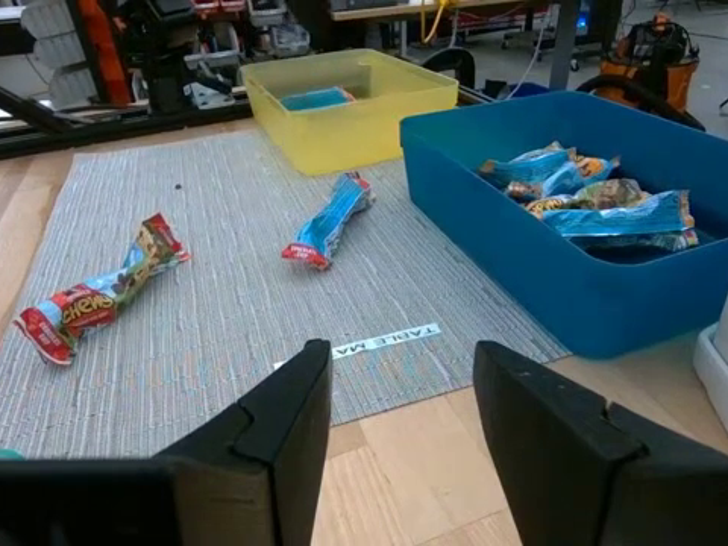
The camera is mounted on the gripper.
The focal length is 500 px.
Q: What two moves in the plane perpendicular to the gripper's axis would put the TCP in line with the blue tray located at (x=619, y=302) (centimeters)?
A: 11.6 to the right; 3.9 down
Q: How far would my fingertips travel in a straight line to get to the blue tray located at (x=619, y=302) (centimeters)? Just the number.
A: 17.3
